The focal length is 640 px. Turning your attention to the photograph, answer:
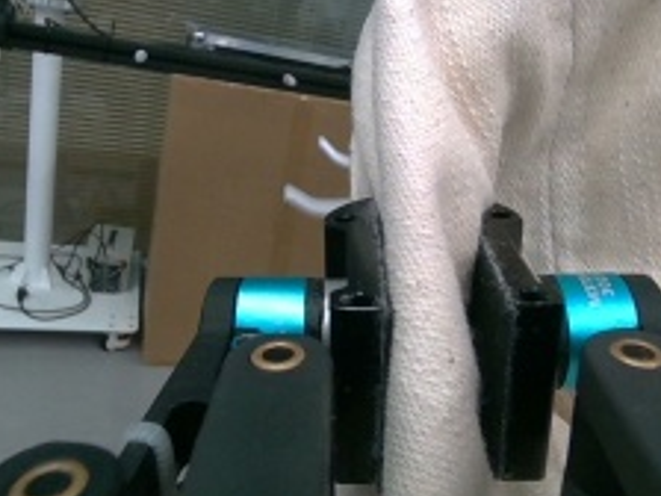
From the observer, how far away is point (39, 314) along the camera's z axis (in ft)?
6.82

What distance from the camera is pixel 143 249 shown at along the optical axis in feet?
8.16

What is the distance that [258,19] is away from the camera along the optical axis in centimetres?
242.3

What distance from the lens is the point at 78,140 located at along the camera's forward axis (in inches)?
97.07

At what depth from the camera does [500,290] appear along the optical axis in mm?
82

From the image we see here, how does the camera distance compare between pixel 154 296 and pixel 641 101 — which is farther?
pixel 154 296

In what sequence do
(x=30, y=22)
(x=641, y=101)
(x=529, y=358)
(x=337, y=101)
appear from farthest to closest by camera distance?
(x=337, y=101)
(x=30, y=22)
(x=641, y=101)
(x=529, y=358)

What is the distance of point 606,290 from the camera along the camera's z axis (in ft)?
0.27

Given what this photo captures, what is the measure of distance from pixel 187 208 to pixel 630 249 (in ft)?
6.01

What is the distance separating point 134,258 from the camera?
2404 mm

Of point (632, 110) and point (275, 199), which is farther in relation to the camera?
point (275, 199)

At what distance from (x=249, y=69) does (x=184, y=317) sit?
1.10 metres

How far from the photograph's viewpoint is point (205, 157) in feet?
6.13

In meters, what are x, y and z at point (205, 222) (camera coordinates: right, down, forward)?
(-0.373, -0.077, 1.935)

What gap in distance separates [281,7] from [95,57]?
5.070 ft

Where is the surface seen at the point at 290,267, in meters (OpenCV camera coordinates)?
(-0.121, 0.058, 2.003)

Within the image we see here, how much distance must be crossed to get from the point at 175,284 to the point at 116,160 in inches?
31.24

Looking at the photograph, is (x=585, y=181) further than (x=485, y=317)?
Yes

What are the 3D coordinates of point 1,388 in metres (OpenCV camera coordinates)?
(-0.901, 0.383, 1.794)

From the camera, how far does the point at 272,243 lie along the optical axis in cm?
197.1

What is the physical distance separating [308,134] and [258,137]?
145 millimetres

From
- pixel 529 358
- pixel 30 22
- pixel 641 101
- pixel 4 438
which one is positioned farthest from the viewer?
pixel 4 438

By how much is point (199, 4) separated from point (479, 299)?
247.7cm
